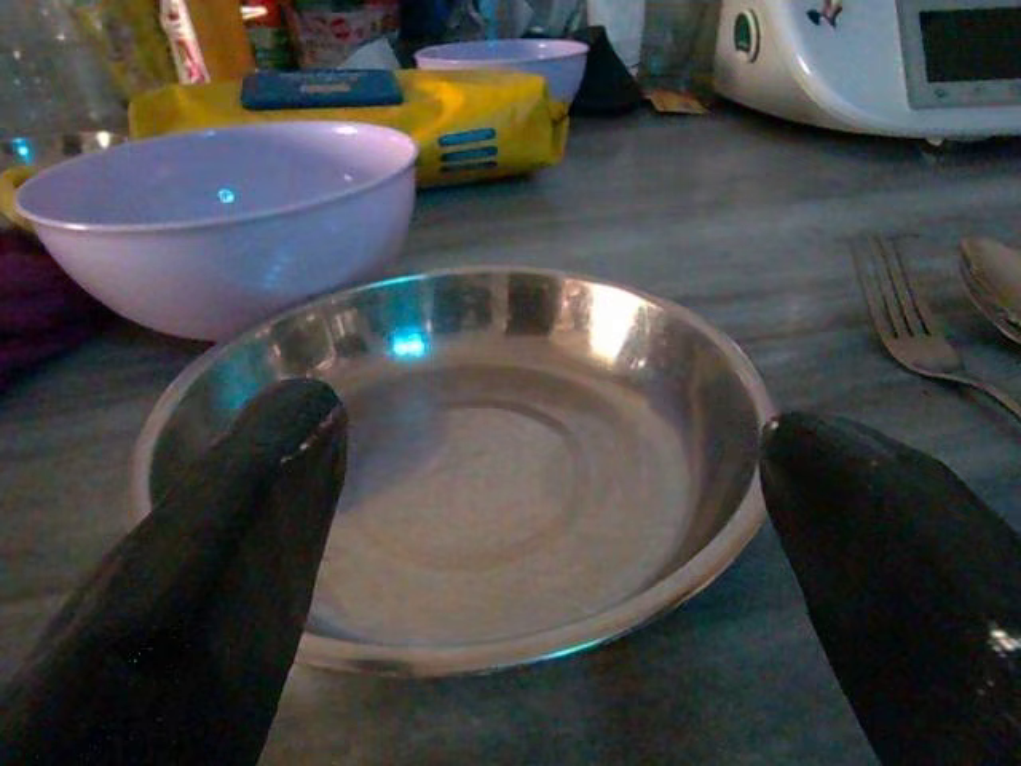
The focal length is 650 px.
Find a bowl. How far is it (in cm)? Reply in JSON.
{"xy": [200, 232], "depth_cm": 19.3}
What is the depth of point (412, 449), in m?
0.196
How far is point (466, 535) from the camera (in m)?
0.168
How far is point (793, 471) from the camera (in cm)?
9.1
